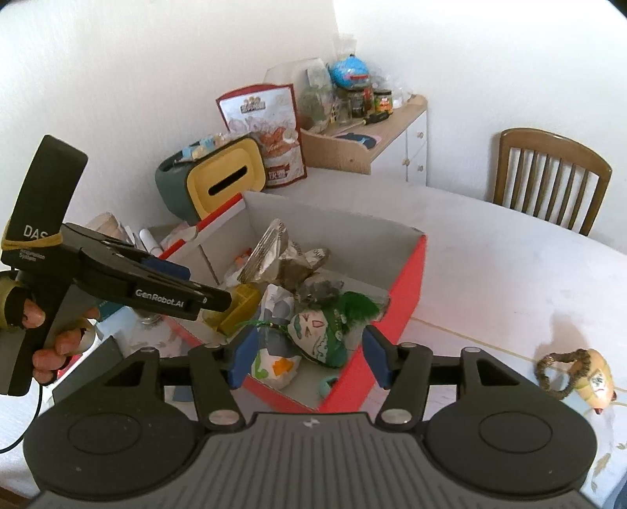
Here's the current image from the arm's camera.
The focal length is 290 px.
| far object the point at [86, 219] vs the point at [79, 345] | The point at [86, 219] |
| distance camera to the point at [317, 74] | 760 millimetres |
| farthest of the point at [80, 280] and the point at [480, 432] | The point at [80, 280] |
